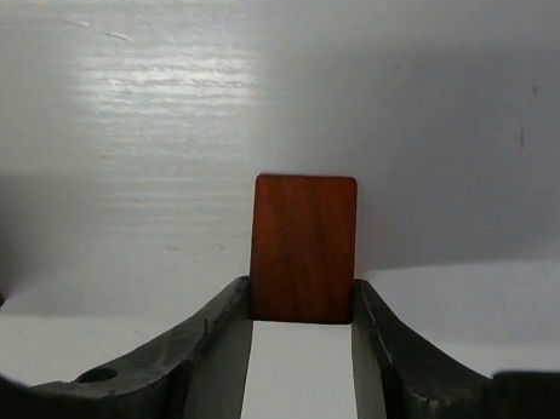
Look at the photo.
I'm curious how wide the reddish-brown block is. [mm] Reply in plain English.
Answer: It's about 30 mm across.
Longest side of the reddish-brown block — how long (mm)? Reply in plain English.
Answer: 42 mm end to end.
The reddish-brown block is how far from the camera (mm)? Reply in plain English.
Answer: Its depth is about 140 mm.
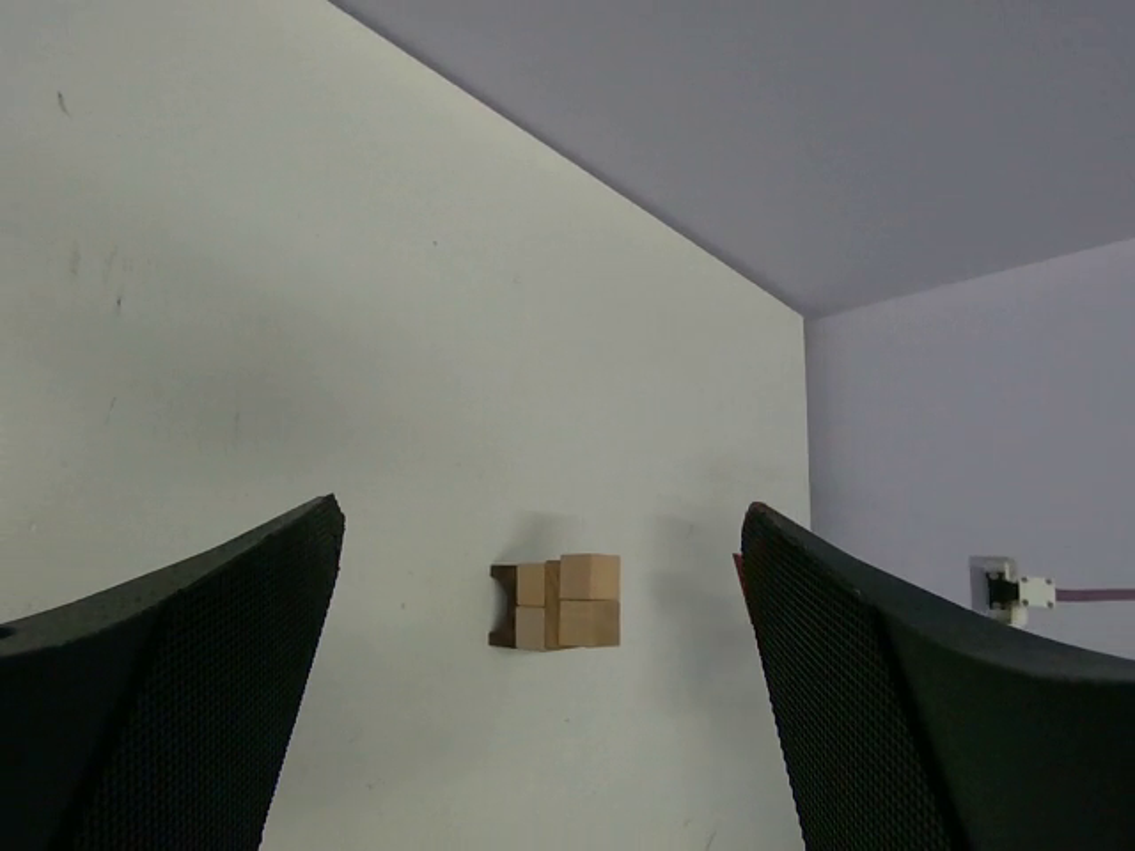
I'm curious how wide the tan cube at pixel 589,577 is. [mm] Reply in plain English.
Answer: It's about 40 mm across.
The tan cube at pixel 589,577 is how far from the camera (mm)? Reply in plain English.
Answer: Its depth is about 457 mm.
